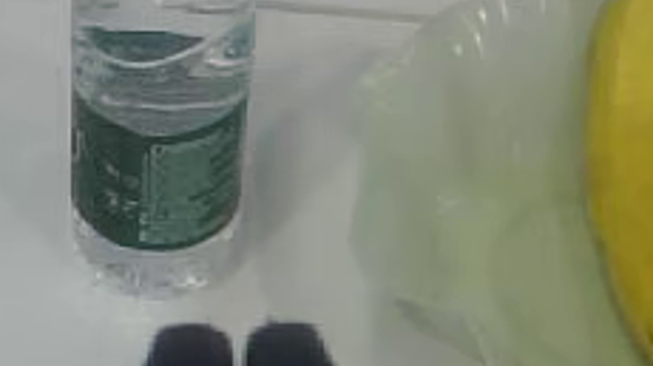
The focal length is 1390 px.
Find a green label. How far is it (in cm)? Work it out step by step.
Pixel: (149, 191)
Opposite edges: (73, 172), (240, 180)
Span in pixels = sqrt((240 - 73)^2 + (180 - 172)^2) = 167 px
Physical span: about 5.4 cm
Distance = focal length * physical span / span in pixels = 1390 * 5.4 / 167 = 44.9 cm
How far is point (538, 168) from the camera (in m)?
0.528
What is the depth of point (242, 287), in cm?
48.4
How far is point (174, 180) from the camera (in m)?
0.435
